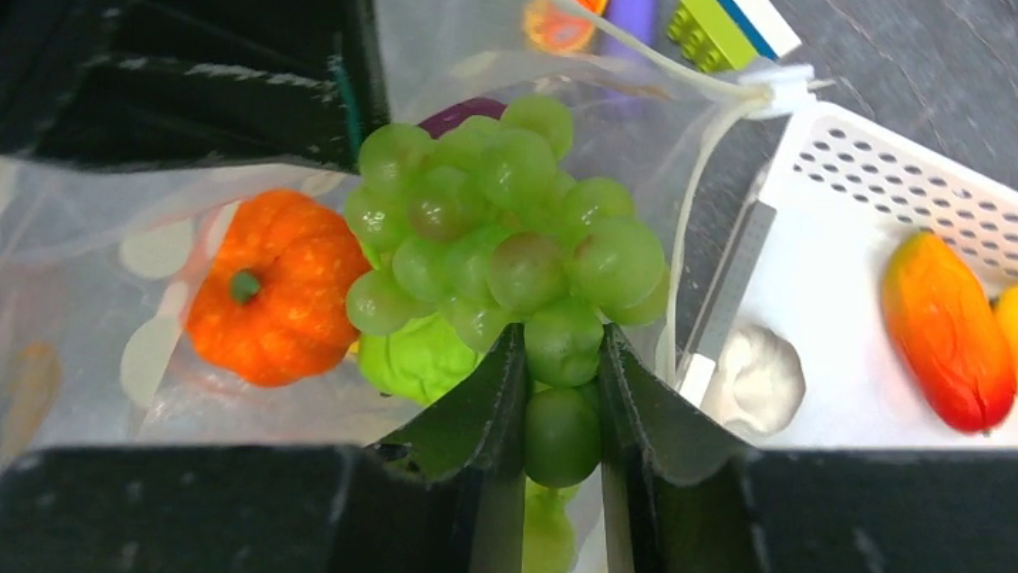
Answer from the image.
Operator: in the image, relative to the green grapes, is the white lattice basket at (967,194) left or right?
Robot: right
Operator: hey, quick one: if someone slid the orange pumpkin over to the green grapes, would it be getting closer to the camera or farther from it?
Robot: closer
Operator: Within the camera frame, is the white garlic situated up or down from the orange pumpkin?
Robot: down
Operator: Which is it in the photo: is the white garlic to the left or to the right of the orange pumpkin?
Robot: right
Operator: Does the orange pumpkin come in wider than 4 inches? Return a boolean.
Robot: false
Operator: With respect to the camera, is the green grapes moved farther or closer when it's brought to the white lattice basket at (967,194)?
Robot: farther
